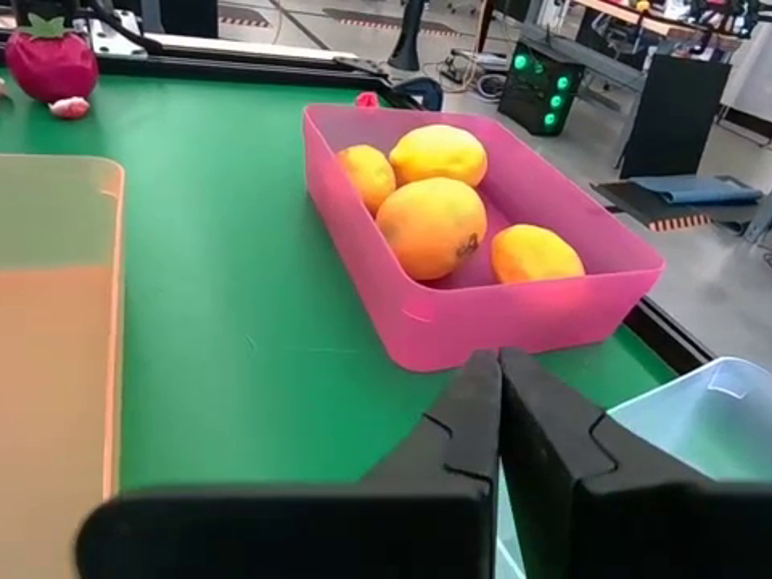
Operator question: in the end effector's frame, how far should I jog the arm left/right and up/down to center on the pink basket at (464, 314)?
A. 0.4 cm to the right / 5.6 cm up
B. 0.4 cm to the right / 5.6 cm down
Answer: B. 0.4 cm to the right / 5.6 cm down
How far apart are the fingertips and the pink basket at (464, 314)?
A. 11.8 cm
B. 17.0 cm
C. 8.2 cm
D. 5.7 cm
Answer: B. 17.0 cm
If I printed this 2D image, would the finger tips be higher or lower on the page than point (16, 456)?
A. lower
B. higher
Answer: B. higher
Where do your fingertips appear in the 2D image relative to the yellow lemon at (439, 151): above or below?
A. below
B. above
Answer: A. below
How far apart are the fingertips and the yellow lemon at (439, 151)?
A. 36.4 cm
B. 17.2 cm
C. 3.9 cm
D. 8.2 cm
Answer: A. 36.4 cm
